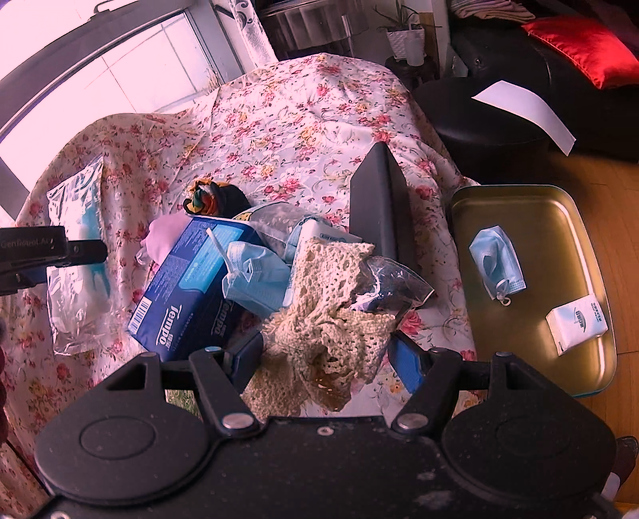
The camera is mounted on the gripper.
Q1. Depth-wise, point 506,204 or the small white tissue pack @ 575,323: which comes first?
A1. The small white tissue pack @ 575,323 is the nearer one.

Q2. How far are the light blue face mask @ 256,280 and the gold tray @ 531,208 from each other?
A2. 384 mm or so.

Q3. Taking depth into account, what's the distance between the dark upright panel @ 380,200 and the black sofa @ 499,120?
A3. Looks like 475 mm.

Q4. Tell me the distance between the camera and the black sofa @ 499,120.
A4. I'd estimate 495 mm.

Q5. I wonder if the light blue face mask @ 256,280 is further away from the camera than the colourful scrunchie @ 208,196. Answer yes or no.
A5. no

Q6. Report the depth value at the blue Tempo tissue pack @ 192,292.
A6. Roughly 241 mm from the viewpoint.

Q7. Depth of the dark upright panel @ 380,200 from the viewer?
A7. Roughly 241 mm.

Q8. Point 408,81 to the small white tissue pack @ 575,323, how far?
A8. About 930 mm apart.

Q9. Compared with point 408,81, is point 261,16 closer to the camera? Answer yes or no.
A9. yes

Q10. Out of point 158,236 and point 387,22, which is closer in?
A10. Point 158,236, I think.

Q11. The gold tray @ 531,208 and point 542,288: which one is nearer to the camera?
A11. Point 542,288 is in front.

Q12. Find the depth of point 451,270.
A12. Close to 264 mm.

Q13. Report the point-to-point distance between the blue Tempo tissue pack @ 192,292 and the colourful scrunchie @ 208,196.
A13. I get 115 mm.

